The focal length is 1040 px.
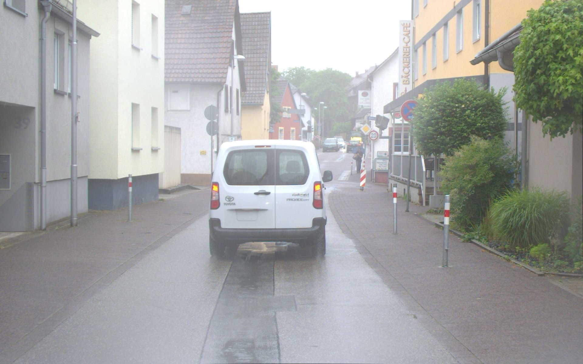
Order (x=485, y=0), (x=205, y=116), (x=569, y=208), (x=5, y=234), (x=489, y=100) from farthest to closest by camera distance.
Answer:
(x=205, y=116), (x=485, y=0), (x=489, y=100), (x=5, y=234), (x=569, y=208)

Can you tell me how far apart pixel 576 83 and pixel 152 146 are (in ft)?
60.0

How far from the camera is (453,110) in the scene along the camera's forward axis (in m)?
25.4

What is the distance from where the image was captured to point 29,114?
1983 cm

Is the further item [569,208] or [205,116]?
[205,116]

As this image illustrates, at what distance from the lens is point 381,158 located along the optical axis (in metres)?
58.6

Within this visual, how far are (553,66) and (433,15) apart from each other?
29716mm

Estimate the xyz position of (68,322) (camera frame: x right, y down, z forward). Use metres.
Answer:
(-2.06, 1.34, 9.70)

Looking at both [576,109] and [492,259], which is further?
[492,259]

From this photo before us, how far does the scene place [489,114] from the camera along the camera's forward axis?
2524cm

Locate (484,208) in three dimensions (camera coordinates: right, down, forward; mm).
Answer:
(3593, 553, 19154)

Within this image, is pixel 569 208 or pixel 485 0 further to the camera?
pixel 485 0

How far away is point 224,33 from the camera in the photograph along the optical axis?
5260cm

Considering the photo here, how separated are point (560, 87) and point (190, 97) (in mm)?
38716

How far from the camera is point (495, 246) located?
54.0 feet

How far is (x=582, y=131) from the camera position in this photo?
1380 cm

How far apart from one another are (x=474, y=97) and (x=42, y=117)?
35.4 feet

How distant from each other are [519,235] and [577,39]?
3.73 metres

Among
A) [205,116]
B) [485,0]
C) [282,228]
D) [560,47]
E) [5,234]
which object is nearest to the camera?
[560,47]

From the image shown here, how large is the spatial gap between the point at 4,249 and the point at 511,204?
8.02 metres

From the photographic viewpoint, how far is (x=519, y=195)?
19.7 metres

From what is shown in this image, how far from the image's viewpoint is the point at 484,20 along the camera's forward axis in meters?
29.7

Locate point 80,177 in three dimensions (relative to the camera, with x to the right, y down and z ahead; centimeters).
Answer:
(-427, -1, 2127)
